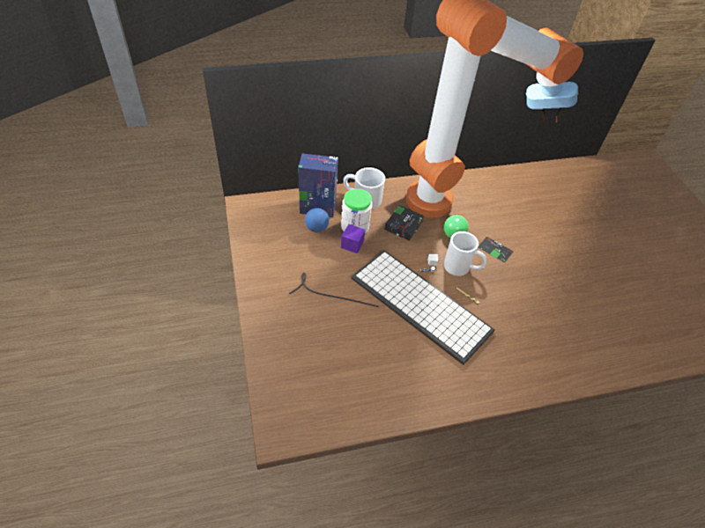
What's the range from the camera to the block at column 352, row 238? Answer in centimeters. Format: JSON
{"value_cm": 143}
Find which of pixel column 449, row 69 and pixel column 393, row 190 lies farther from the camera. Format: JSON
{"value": "pixel column 393, row 190"}
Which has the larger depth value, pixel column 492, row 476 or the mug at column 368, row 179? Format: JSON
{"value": "pixel column 492, row 476"}
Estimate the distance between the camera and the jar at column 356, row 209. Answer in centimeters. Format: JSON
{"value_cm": 142}
